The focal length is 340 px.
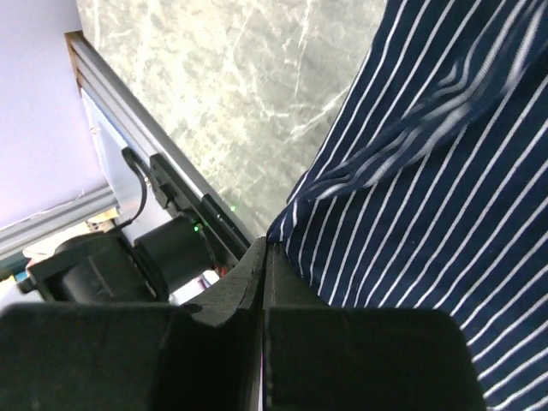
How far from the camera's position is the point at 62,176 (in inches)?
21.55

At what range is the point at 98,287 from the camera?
0.827ft

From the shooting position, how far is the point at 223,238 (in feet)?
1.027

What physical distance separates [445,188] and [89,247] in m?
0.258

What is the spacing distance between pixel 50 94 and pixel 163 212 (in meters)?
0.225

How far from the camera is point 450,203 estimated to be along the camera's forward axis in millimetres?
134

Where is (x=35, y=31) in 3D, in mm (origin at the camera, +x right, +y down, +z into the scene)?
(-278, -195, 377)

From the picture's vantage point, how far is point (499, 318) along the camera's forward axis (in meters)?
0.141

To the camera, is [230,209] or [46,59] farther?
[46,59]

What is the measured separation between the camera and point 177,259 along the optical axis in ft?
1.001

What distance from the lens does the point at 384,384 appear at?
0.029 meters

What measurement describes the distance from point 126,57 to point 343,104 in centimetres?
25.6

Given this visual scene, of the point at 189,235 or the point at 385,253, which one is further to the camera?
the point at 189,235

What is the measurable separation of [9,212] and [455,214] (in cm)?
62.9

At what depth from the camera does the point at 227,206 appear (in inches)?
11.82

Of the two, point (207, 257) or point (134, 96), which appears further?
point (134, 96)

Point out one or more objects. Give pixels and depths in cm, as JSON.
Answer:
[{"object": "striped fabric", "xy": [445, 172], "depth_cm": 13.0}]

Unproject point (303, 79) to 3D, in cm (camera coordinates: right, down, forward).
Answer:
(1.1, -6.2, 16.8)
